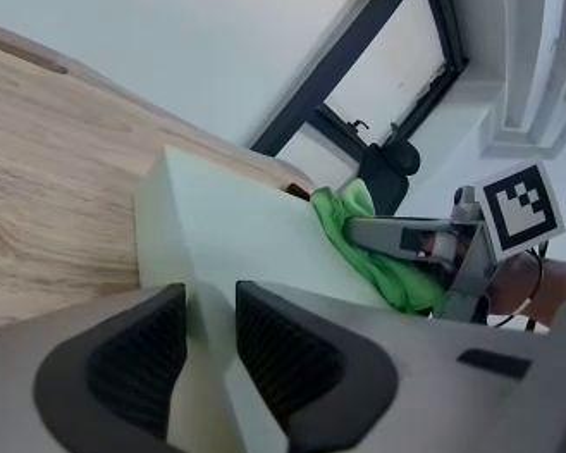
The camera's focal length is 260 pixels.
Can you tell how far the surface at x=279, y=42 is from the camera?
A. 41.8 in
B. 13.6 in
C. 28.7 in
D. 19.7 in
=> C
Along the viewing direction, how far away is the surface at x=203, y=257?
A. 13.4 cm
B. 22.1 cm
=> A
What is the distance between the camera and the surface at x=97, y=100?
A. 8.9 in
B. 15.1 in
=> A
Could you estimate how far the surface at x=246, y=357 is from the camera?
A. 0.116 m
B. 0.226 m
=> A
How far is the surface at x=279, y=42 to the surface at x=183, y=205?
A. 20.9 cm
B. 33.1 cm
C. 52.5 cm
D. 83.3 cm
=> D
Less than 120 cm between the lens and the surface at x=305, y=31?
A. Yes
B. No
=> A
